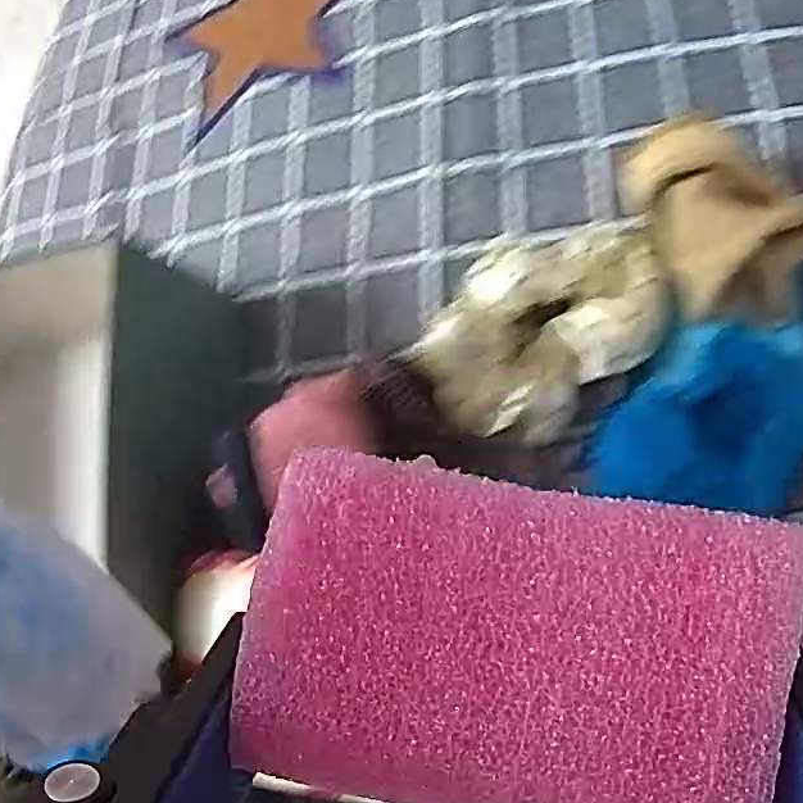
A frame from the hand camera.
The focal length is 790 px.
<question>Swinging the camera left or right would put the tan cloth seen at (730, 234) farther from the centre of view. Which is it?</question>
<answer>Left</answer>
<question>Where would the pink sponge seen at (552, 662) land, top or bottom, once the image is given a quarter-turn clockwise?</question>
<answer>Bottom</answer>
